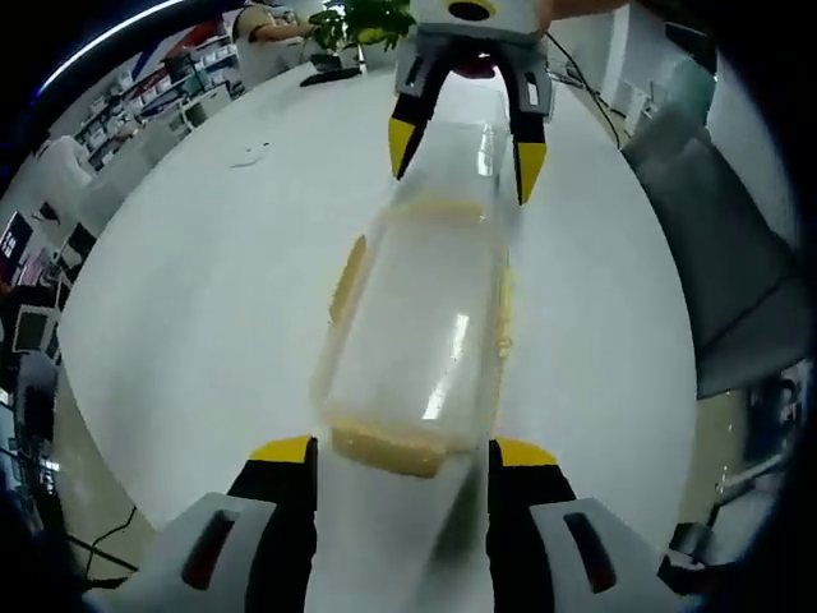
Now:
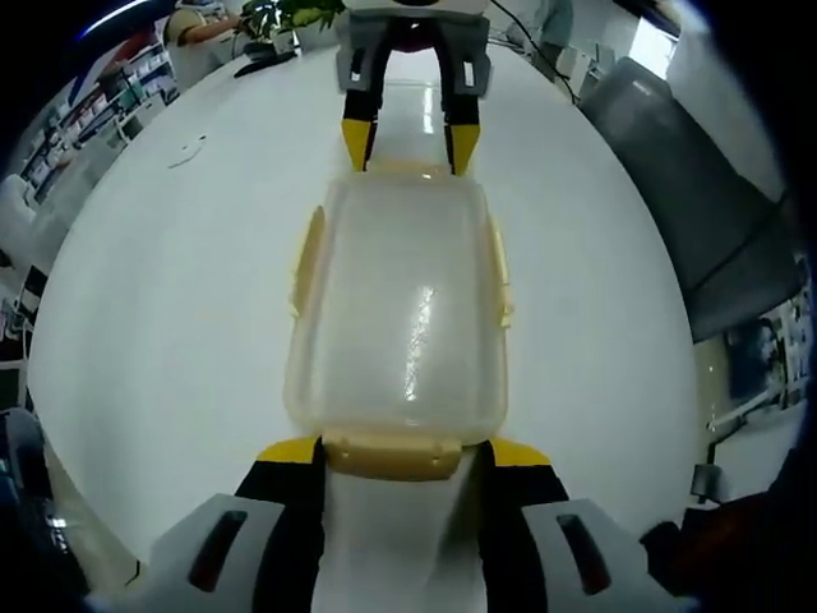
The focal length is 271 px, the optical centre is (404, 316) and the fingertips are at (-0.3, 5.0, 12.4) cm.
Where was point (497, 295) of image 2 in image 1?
[499, 330]
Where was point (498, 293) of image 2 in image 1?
[500, 328]
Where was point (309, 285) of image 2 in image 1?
[345, 301]
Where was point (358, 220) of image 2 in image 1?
[396, 250]
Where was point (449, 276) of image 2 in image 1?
[466, 309]
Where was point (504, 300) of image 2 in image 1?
[504, 335]
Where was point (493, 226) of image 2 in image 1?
[505, 273]
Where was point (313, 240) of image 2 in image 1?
[353, 265]
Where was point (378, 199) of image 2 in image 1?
[417, 234]
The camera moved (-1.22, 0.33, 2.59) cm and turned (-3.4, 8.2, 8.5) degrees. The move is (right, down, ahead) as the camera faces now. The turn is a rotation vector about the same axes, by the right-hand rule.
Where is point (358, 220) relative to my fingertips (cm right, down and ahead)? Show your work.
In image 1: (396, 250)
Lens distortion: too large to triangulate
Depth ≈ 16.4 cm
Right of the camera ≈ -3.0 cm
Down from the camera ≈ -6.1 cm
From the fingertips = (right, down, depth) − fingertips = (-3.0, -6.1, 16.4) − (-0.3, 5.0, 12.4) = (-2.7, -11.1, 4.0) cm
Would the fingertips close on that exact spot? no
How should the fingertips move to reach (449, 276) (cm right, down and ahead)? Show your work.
In image 1: (466, 309)
Lens distortion: small
Without the rotation = (466, 309) rotated by (3.4, -8.2, -8.5) degrees = (424, 287)
Parallax in x = 424 − 449 = -25 px
Pixels from centre = 424 − 404 = 20 px
Depth = (focal length × move right − pixels from centre × move ahead) / parallax = (271 × (-1.22) − 20 × 2.59) / (-25) = (-330.62 − 51.8) / (-25) = -382.42 / (-25) = 15.3 cm
Right of the camera = (x − centre x) × depth / focal length = (449 − 404) × 15.3 / 271 = 2.5 cm
Down from the camera = (y − centre y) × depth / focal length = (276 − 316) × 15.3 / 271 = -2.3 cm
From the fingertips = (right, down, depth) − fingertips = (2.5, -2.3, 15.3) − (-0.3, 5.0, 12.4) = (2.8, -7.3, 2.9) cm
Would the fingertips close on that exact spot? no
